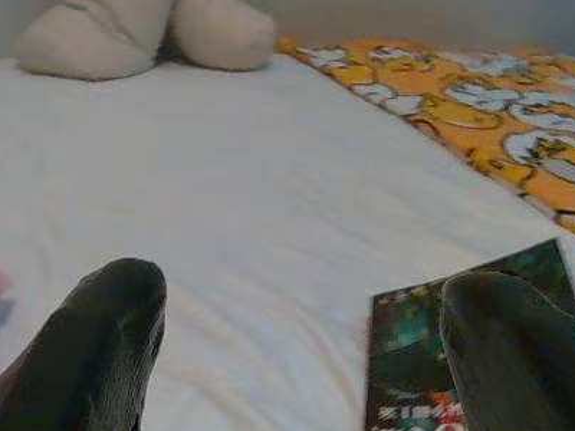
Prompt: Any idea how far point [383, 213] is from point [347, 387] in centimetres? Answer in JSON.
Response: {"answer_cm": 29}

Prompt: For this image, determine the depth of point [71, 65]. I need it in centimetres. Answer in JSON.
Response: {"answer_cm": 99}

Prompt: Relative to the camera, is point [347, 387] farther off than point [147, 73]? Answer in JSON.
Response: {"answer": false}

